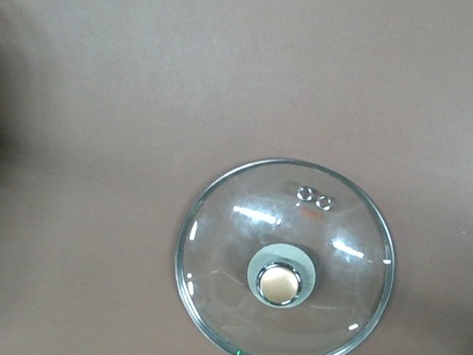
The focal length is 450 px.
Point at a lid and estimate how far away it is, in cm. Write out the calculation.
Location: (285, 253)
Opposite edges: (179, 242), (391, 285)
Span in pixels = sqrt((391 - 179)^2 + (285 - 242)^2) = 216 px
Physical span: about 23.9 cm
Depth = focal length * physical span / span in pixels = 450 * 23.9 / 216 = 49.8 cm
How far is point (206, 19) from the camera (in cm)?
45.4
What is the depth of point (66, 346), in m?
0.538
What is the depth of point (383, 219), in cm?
47.8
